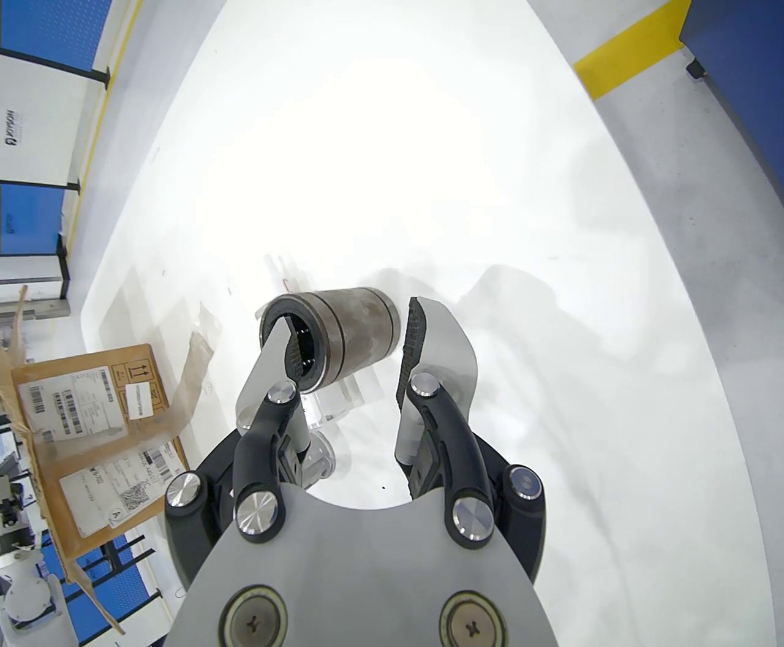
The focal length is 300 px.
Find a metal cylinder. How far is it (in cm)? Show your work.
Pixel: (341, 331)
Edges: (312, 292), (350, 373)
Span in the image = sqrt((350 - 312)**2 + (373 - 292)**2) = 89 px
True span ~ 4.8 cm
Distance = focal length * true span / span in the image = 300 * 4.8 / 89 = 16.2 cm
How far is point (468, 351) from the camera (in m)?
0.099
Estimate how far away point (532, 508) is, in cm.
6.7
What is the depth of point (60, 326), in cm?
418.7
